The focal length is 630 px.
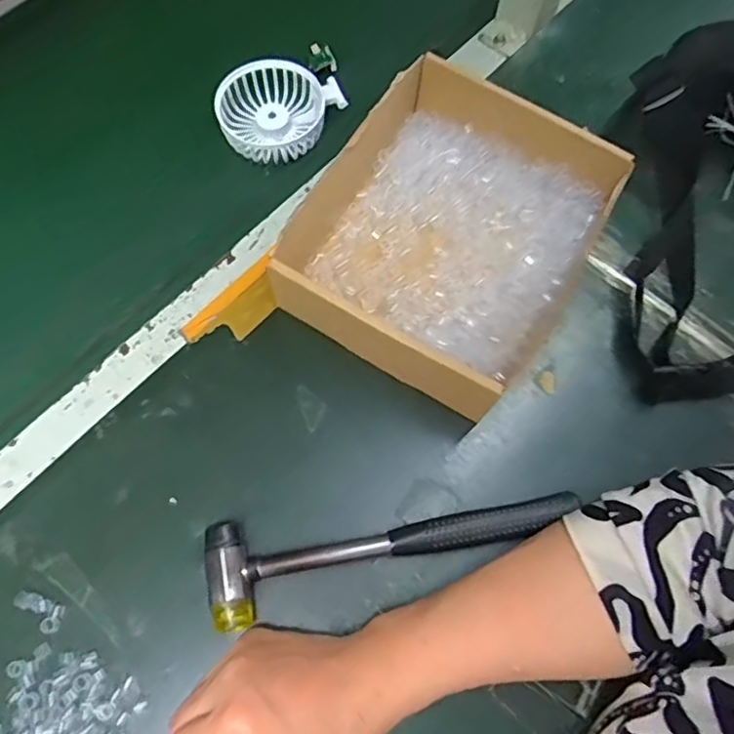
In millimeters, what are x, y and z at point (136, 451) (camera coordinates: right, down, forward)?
(-154, 56, 418)

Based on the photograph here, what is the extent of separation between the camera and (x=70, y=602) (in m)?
0.382

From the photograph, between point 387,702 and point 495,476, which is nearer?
point 387,702

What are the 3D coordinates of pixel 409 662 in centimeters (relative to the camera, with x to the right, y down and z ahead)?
(2.3, 15.7, 33.3)

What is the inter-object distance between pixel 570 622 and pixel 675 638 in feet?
0.177

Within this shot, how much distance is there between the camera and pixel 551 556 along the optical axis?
1.168 ft

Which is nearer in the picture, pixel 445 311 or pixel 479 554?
pixel 479 554

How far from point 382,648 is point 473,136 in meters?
0.362

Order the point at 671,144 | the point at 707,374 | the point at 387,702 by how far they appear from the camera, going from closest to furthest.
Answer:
the point at 387,702, the point at 707,374, the point at 671,144

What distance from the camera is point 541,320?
1.467ft

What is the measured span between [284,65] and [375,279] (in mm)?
222

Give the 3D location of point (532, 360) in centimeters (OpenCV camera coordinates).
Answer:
(11.9, -0.5, 45.1)

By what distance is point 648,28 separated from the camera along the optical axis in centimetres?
88.5

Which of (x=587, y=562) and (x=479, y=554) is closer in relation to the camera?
(x=587, y=562)

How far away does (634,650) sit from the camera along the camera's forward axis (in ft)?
1.090

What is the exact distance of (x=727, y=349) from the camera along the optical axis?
461mm

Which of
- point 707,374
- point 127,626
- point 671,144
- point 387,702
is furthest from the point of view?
point 671,144

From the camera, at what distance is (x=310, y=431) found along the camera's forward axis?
425mm

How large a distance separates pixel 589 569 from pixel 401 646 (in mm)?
110

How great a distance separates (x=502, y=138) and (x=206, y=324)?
10.25 inches

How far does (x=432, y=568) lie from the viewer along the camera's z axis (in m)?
0.396

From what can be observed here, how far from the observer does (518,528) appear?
15.57 inches

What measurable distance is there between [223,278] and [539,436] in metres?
0.257
